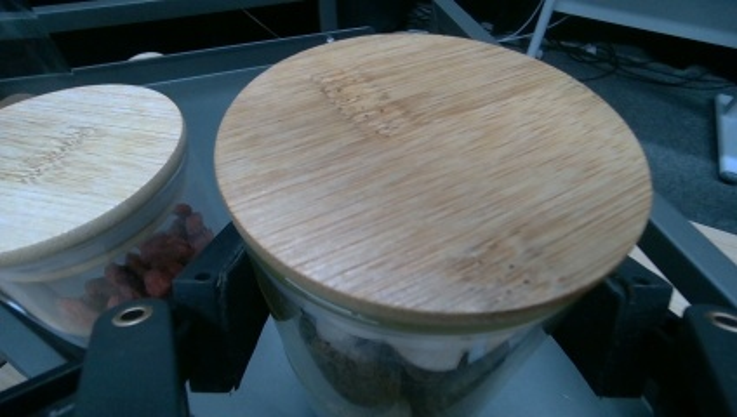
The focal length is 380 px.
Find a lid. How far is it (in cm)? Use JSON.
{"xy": [433, 176], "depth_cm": 6.2}
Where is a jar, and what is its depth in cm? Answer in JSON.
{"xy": [106, 225], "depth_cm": 8.4}
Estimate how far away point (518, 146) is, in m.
0.067
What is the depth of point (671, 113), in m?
1.432
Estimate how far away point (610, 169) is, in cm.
6.4
